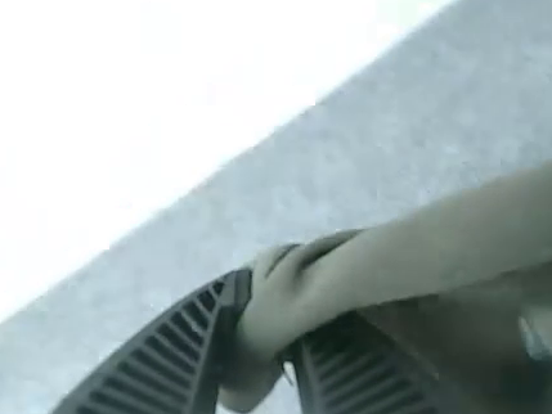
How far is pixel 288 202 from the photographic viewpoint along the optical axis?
0.434m

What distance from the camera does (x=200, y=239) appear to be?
45.5 cm

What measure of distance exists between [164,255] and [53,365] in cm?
12.4

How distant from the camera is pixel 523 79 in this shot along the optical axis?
401 millimetres

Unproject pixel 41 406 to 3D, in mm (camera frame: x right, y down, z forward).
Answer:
(-182, 155, 468)

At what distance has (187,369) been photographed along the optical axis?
0.334 ft

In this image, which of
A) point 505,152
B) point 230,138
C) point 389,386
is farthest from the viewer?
point 230,138

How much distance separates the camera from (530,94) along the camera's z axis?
395 mm

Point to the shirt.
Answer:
(463,246)

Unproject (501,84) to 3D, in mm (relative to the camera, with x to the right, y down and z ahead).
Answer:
(158, -86, 406)

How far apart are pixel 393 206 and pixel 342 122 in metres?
0.080

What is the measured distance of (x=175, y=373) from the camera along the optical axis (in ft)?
0.328

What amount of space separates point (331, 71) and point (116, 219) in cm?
25.9

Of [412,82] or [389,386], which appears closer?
[389,386]

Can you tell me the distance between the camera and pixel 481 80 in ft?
1.352

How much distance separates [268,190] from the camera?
44.4cm

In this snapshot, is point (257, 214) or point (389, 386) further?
point (257, 214)

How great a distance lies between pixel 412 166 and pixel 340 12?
17.1 cm
